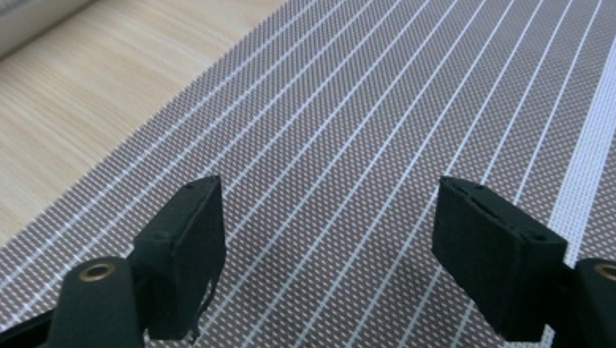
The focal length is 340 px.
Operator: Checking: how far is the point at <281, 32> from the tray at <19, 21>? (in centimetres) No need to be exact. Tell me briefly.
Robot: The distance separating the point at <281, 32> and the tray at <19, 21> is roughly 12 cm.
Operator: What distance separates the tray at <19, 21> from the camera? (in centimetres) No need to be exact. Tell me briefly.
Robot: The tray at <19, 21> lies at roughly 16 cm from the camera.
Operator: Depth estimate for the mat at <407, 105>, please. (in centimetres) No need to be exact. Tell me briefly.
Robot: The estimated depth of the mat at <407, 105> from the camera is 15 cm.
